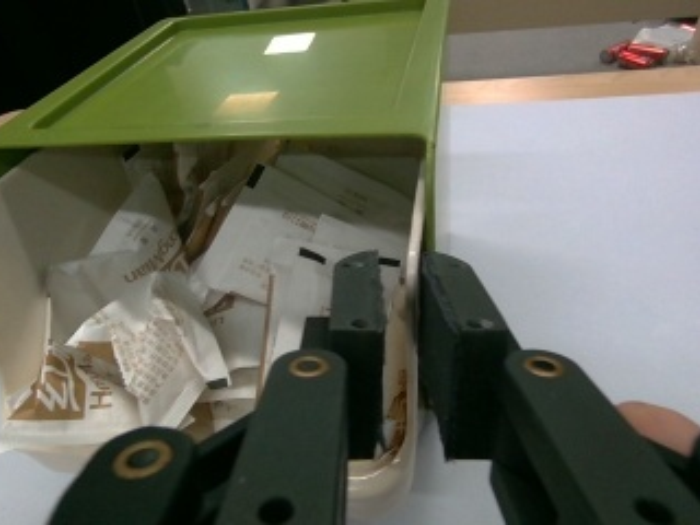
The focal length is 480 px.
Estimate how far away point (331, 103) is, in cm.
13.7
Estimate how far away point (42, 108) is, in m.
0.160
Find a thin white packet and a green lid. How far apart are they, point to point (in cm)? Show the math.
Thin white packet: at (75, 410), depth ≈ 14.3 cm
Green lid: at (320, 71), depth ≈ 15.8 cm
Gap in the image plane ≈ 13.1 cm
Depth gap = 15.8 - 14.3 = 1.5 cm
Distance = √(gap in the image plane² + depth gap²) = √(13.1² + 1.5²) = 13.2 cm
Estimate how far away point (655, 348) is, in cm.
20.8
